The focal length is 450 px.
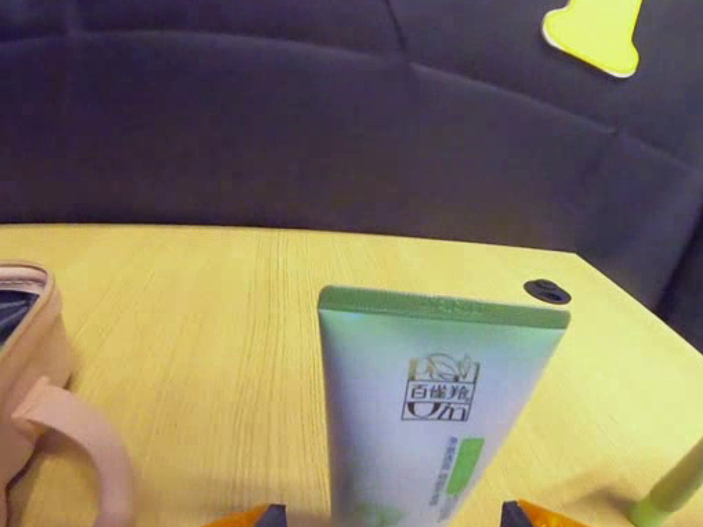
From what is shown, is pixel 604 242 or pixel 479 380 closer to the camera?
pixel 479 380

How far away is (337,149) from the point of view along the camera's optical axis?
454 mm

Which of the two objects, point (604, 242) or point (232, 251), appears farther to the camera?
point (604, 242)

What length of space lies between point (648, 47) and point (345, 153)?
1.382ft

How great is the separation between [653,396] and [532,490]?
0.178m

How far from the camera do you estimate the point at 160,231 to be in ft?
1.545

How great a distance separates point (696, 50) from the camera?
0.407m

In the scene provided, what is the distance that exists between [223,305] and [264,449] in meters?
0.163

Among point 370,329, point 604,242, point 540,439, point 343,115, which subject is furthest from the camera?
point 604,242

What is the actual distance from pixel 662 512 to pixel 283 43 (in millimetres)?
501

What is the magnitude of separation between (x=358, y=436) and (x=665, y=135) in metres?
0.638

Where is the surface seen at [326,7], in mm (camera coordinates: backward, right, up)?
(-358, -30, 280)

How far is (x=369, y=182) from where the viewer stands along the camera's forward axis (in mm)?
484

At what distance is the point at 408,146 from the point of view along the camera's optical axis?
0.460 metres

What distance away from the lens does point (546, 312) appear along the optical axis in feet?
0.290

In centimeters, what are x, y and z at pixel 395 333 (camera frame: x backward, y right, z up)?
(-8.6, 0.9, -1.6)

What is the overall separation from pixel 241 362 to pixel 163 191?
272mm

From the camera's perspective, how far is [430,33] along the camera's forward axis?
0.386 metres

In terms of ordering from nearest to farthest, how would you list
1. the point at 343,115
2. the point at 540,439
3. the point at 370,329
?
the point at 370,329, the point at 540,439, the point at 343,115

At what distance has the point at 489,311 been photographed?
0.087 metres

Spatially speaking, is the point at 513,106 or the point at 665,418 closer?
the point at 665,418

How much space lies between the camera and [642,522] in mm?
161

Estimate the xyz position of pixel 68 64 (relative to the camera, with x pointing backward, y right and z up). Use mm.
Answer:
(-334, -288, 235)
